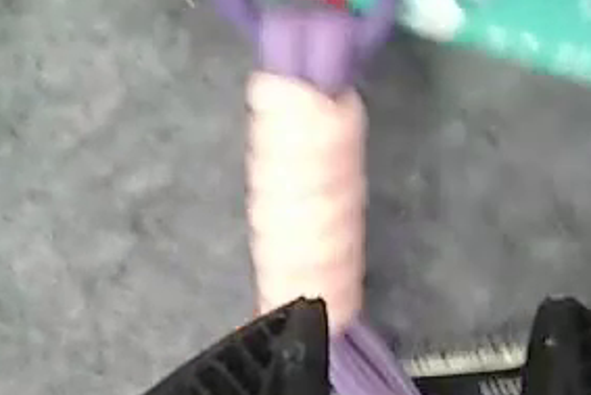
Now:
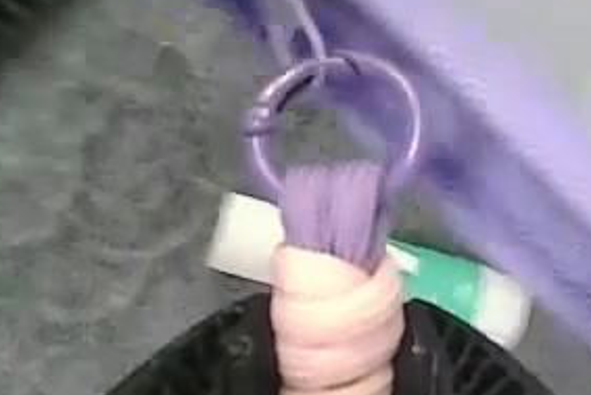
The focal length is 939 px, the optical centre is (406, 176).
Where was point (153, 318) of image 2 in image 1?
[55, 31]
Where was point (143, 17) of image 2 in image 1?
out of view
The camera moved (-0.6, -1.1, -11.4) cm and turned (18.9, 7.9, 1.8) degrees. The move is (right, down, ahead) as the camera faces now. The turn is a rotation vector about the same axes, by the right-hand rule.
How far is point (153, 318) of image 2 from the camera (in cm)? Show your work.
Match in image 1: (55, 31)
Lens distortion: small
Without the rotation = (55, 31) rotated by (-18.9, -7.9, -1.8) degrees = (-105, 359)
Shift in x = -105 − 153 = -258 px
Pixels from centre = -105 − 406 = -511 px
Depth = (focal length × move right − pixels from centre × move ahead) / shift = (939 × (-0.6) − (-511) × (-11.4)) / (-258) = (-563.4 − 5825.4) / (-258) = -6388.8 / (-258) = 24.8 cm
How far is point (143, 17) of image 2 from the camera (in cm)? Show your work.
Match in image 1: out of view, so can't triangulate
Depth ≈ 24.4 cm
